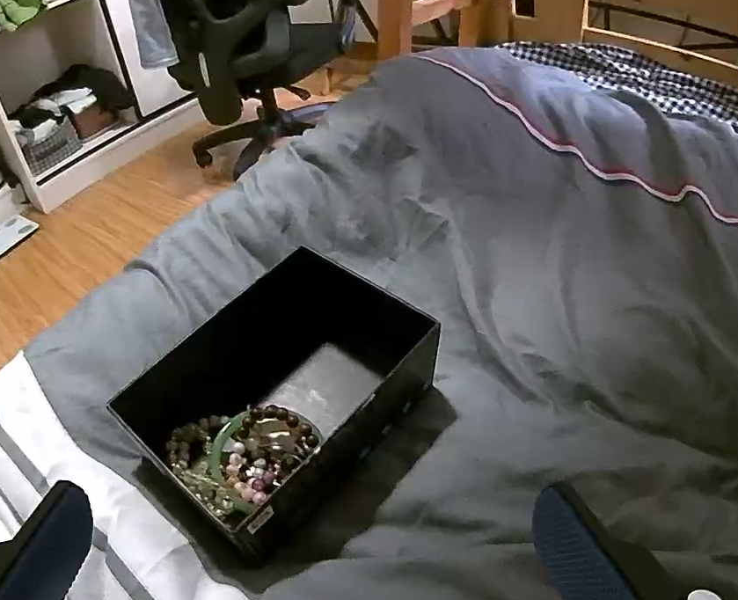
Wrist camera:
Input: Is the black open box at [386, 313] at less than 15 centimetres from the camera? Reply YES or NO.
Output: NO.
